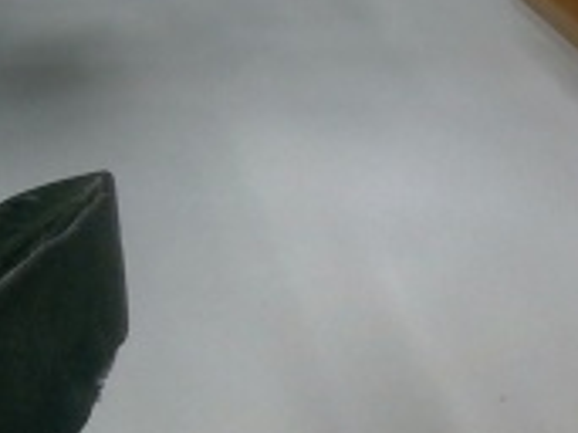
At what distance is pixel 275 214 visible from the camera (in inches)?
11.35

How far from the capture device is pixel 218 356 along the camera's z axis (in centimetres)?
25.3

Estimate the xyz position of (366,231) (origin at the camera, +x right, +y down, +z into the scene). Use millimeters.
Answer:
(30, 5, 274)

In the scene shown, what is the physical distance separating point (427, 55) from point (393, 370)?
159mm

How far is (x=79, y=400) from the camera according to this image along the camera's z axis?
8.3 cm

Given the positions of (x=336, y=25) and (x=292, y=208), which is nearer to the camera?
(x=292, y=208)

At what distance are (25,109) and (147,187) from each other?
8.7 cm

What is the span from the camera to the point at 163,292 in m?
0.274

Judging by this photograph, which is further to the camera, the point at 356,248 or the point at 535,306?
the point at 356,248

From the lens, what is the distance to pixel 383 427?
226 mm

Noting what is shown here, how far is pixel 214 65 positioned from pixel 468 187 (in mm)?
142

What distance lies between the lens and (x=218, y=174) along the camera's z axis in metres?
0.307

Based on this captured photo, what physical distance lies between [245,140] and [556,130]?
0.131 metres

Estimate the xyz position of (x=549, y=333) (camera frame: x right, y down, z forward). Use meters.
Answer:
(0.085, 0.038, 0.234)

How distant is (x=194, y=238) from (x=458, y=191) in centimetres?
10.2

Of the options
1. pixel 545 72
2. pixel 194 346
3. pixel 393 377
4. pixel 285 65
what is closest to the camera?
pixel 393 377

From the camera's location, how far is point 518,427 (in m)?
0.217

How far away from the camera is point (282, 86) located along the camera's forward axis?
1.101ft

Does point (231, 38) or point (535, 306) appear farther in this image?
point (231, 38)

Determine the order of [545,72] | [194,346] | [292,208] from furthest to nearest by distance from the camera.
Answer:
[545,72] > [292,208] > [194,346]

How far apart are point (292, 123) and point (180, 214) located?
62mm

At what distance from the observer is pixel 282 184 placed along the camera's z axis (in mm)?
297

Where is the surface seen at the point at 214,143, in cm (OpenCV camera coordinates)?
(-3.0, -3.1, 31.9)
